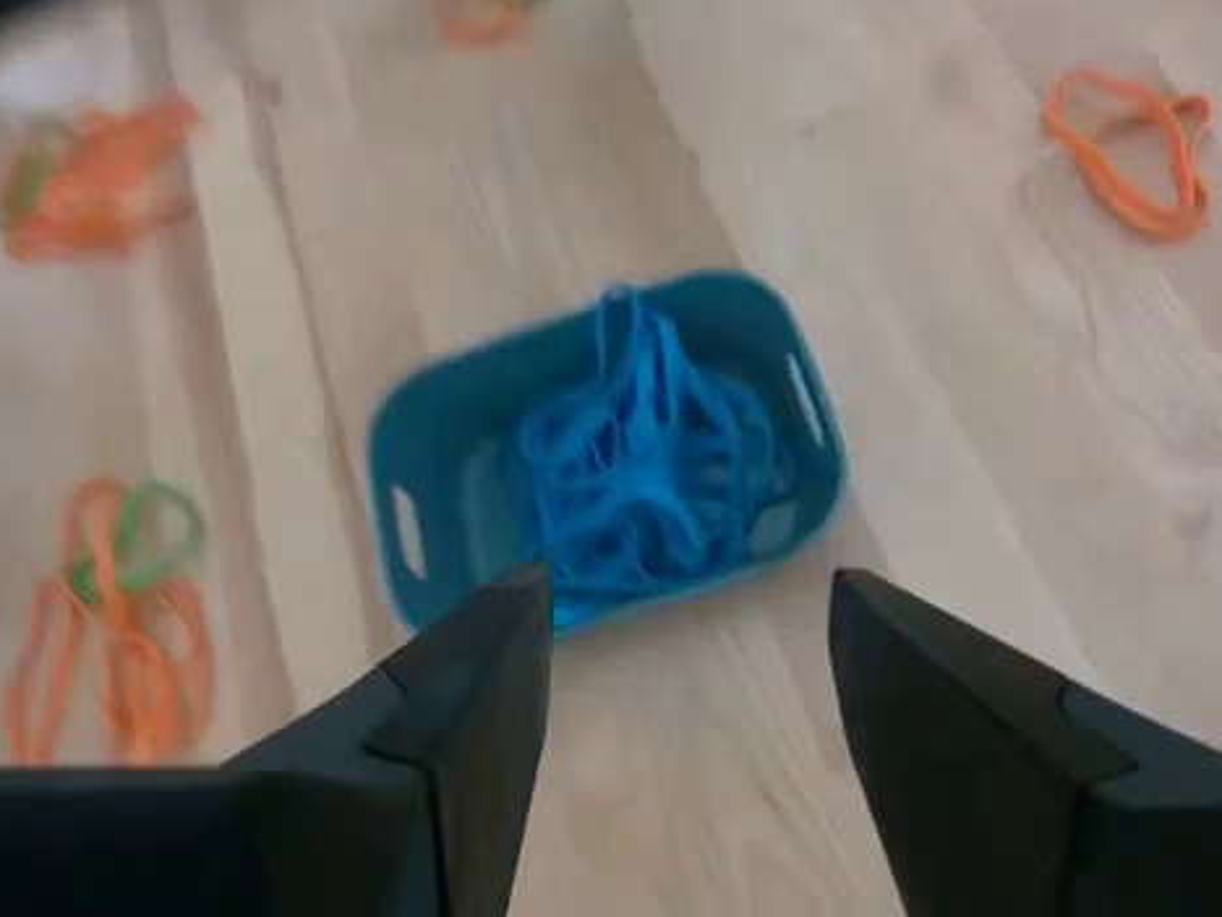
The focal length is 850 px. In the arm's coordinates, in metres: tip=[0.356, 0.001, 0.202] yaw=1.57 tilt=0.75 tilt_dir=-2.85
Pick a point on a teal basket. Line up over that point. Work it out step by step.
Teal basket: at (445, 500)
Going straight down, the gripper lands at: (801, 703)
Error right in the image ≈ -0.132 m
Error up in the image ≈ 0.079 m
Image right, in the arm's axes = (cos(yaw), sin(yaw)) = (cos(1.57), sin(1.57)) = (0.001, 1.000)
Image up, in the arm's axes = (-sin(yaw), cos(yaw)) = (-1.000, 0.001)
Move = error right × image right + error up × image up = -0.132 × (0.001, 1.000) + 0.079 × (-1.000, 0.001) = (-0.079, -0.132) m
Goal = tip + move = (0.356, 0.001) + (-0.079, -0.132) = (0.277, -0.131) m
Distance to move = √((-0.079)² + (-0.132)²) = 0.154 m
Lined up to begin with (within 0.02 m)? 0.154 ≥ 0.02, so no
